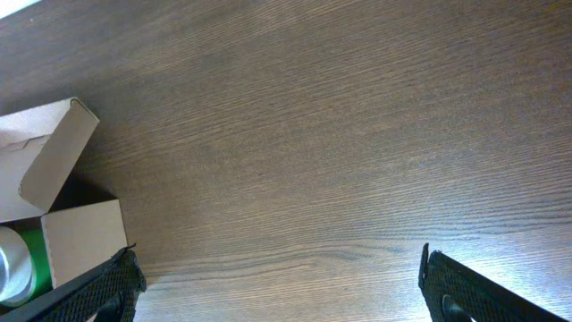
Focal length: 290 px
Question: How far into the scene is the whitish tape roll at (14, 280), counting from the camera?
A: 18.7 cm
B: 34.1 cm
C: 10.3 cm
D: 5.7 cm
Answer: B

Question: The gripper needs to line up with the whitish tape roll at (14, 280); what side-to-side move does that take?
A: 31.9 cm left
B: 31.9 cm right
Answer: A

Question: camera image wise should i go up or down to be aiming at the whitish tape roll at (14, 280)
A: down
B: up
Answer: A

